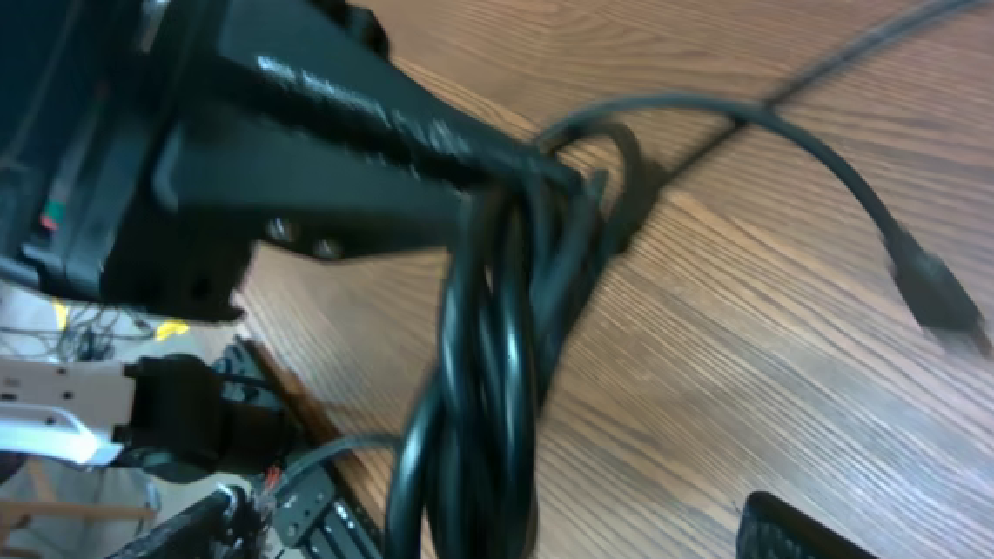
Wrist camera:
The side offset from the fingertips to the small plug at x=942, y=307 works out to 26.0 cm right.
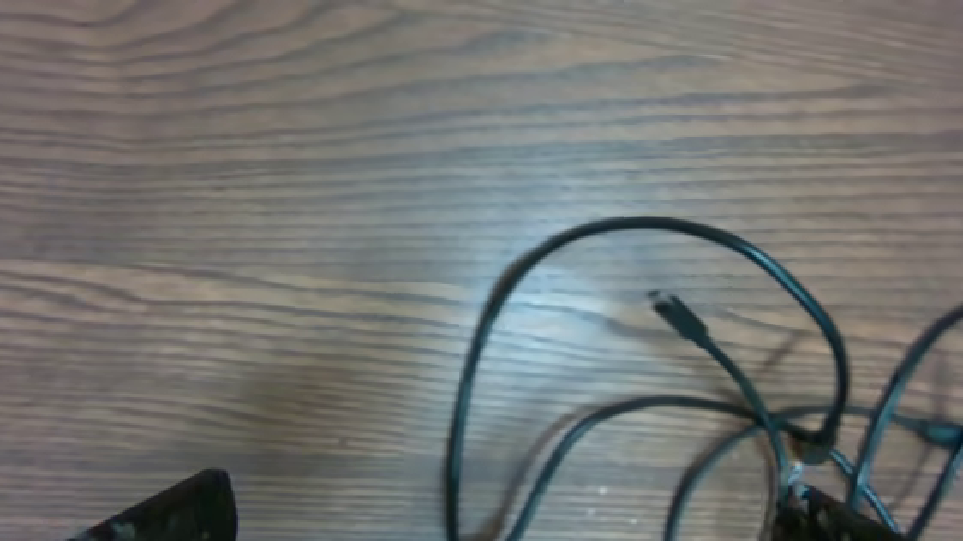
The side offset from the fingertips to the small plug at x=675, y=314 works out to 7.4 cm right.
